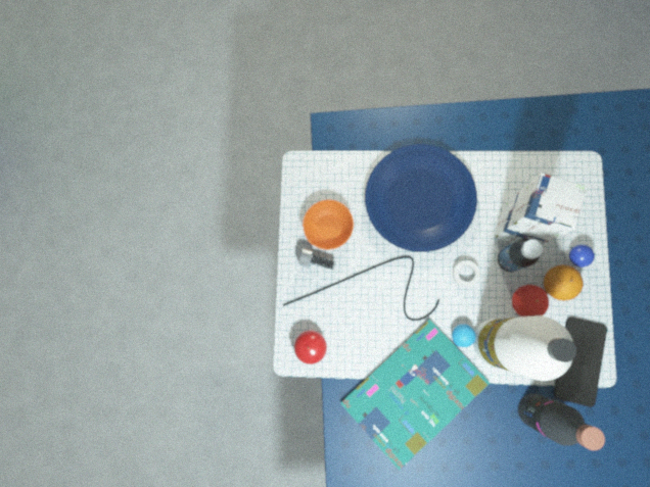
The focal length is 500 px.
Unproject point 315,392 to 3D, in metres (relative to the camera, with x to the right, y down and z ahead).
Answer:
(-0.034, 0.533, 1.771)

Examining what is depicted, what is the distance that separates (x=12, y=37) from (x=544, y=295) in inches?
91.47

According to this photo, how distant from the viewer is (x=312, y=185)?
99.6 centimetres

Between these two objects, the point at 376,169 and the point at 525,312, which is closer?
the point at 525,312

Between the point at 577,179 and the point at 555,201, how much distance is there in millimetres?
258

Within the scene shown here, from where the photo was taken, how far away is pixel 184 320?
1.850 metres

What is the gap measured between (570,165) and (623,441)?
51.3 cm

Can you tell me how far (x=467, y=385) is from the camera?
0.899 metres

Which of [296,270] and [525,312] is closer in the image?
[525,312]

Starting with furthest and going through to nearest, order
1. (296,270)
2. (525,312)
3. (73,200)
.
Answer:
(73,200)
(296,270)
(525,312)

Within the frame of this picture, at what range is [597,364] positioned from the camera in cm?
89.1

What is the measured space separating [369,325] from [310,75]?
4.382 feet

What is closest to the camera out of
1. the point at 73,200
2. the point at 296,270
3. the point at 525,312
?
the point at 525,312

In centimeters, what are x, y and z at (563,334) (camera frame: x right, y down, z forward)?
(31.9, 12.1, 65.9)

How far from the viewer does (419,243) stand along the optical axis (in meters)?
0.946

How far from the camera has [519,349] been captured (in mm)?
675

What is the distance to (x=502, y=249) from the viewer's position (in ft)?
3.046

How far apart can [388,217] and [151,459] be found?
4.509 feet

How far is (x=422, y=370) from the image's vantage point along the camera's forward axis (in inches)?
35.80

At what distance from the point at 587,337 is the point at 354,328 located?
1.392ft

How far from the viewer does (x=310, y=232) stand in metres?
0.964

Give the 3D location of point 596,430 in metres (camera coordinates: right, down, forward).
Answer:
(0.367, 0.253, 0.668)
